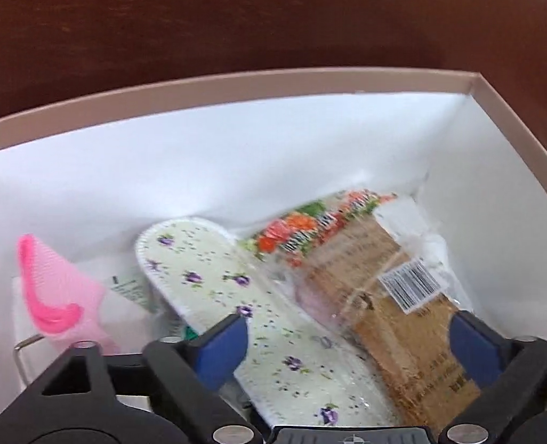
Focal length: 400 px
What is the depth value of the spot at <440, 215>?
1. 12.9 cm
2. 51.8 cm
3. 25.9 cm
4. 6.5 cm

3

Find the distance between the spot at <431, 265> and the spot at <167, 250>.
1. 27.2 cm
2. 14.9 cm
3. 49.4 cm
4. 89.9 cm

2

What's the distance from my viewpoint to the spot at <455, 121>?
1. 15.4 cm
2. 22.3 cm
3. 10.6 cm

2

